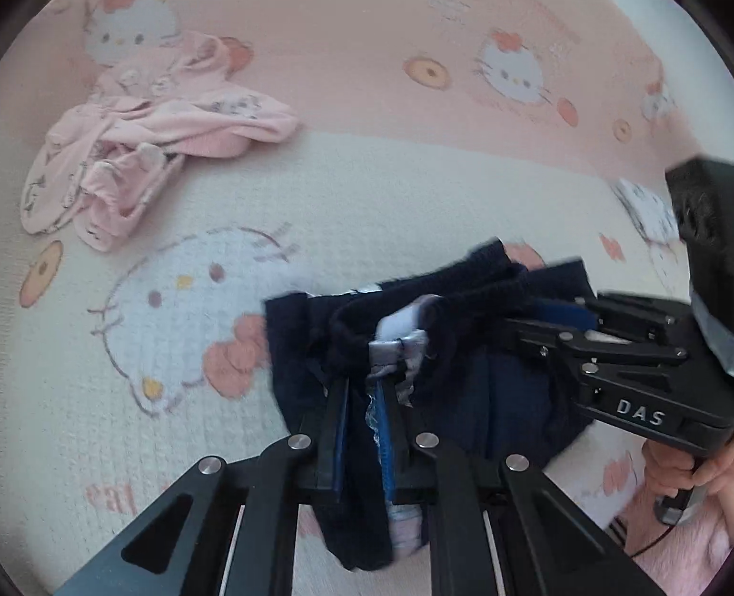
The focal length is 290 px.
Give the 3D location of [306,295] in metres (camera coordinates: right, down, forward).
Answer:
(-0.029, -0.001, 0.141)

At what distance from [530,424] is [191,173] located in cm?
28.2

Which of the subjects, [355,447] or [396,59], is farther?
[396,59]

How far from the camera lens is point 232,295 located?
150mm

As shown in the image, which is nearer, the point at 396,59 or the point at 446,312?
the point at 446,312

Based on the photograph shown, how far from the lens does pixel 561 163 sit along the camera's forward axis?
0.32 metres

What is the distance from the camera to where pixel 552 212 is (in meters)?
0.25

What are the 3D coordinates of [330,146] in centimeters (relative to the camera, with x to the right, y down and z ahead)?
(-3.0, -12.8, 22.2)

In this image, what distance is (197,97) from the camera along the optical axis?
0.647ft

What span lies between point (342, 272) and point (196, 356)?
0.310ft

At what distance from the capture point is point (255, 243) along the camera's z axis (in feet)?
0.55

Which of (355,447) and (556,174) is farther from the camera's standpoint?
(556,174)

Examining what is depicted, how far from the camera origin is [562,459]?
0.14 m

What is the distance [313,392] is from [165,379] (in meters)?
0.08

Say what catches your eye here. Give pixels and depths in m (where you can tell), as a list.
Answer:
- crumpled pink garment (152, 136)
- cream Hello Kitty bedspread (366, 193): 0.203 m

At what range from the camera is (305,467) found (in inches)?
2.70

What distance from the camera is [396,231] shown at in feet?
0.63

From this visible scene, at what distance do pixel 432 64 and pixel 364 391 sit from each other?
16.46 inches
